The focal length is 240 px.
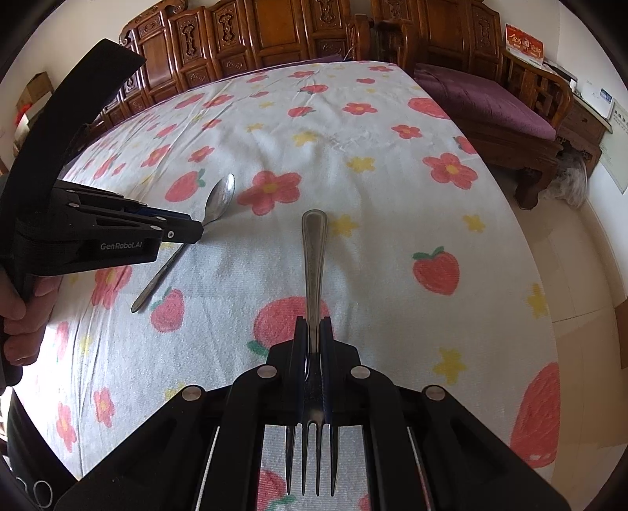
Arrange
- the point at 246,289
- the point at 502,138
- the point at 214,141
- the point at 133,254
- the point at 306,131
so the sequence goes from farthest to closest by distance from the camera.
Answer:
the point at 502,138, the point at 214,141, the point at 306,131, the point at 246,289, the point at 133,254

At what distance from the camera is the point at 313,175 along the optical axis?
0.662 ft

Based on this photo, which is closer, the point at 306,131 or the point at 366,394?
the point at 366,394

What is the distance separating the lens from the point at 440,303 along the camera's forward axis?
0.132m

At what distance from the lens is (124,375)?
128mm

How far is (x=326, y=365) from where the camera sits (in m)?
0.083

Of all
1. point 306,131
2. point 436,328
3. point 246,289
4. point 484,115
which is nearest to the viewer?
point 436,328

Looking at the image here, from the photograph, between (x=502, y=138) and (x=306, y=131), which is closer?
(x=306, y=131)

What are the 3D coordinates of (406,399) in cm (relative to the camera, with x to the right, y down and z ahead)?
(3.2, 4.5, 6.8)

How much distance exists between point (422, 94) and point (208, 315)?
424mm

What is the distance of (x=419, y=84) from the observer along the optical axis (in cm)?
49.8

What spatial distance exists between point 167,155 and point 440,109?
0.402 meters

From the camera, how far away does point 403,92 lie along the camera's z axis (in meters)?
0.296

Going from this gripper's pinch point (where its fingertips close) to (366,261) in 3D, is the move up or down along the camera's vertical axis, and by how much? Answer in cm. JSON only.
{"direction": "up", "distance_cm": 3.9}

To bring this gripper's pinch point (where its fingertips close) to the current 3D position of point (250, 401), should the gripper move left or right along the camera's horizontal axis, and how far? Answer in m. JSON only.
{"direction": "left", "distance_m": 0.020}

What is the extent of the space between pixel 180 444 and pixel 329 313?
107mm

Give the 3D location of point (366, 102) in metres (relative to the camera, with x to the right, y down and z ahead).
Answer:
(0.076, -0.226, 0.276)

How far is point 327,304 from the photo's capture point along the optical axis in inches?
5.58

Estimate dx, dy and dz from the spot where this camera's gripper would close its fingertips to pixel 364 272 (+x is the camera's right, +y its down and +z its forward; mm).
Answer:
(32, -32, 20)

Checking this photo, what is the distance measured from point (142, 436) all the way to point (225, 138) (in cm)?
31.3

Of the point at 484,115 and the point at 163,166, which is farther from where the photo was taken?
the point at 484,115

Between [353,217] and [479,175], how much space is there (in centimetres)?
14.7

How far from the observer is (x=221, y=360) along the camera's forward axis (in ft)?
0.430

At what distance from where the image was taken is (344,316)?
13.7 cm

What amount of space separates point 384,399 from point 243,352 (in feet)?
0.308

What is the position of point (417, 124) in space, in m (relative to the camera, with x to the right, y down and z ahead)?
(0.127, -0.171, 0.237)

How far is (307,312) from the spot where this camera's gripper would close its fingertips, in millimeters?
12
